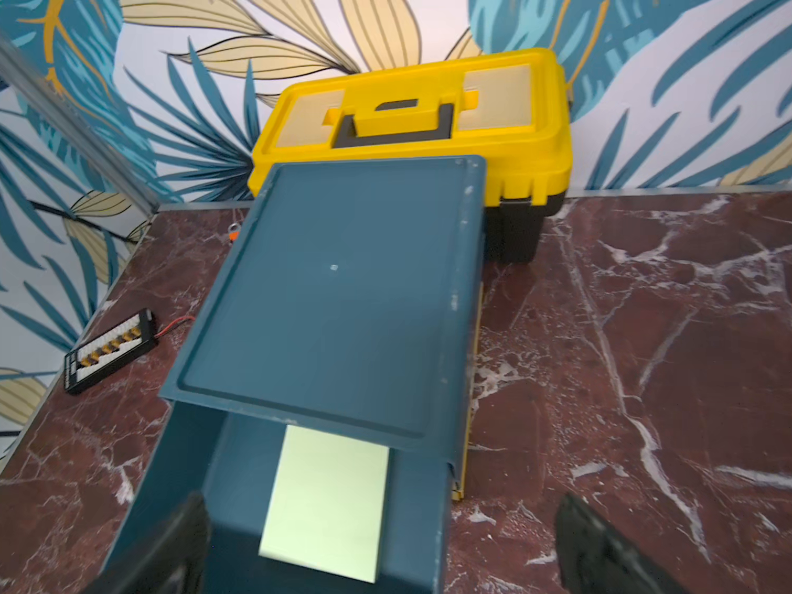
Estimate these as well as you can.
How far does the hand need to go straight ahead to be even with the bottom tray at pixel (218, 451)? Answer: Approximately 5.3 inches
Left of the end effector or right of it, where's the bottom tray at pixel (218, 451)? Answer: Left
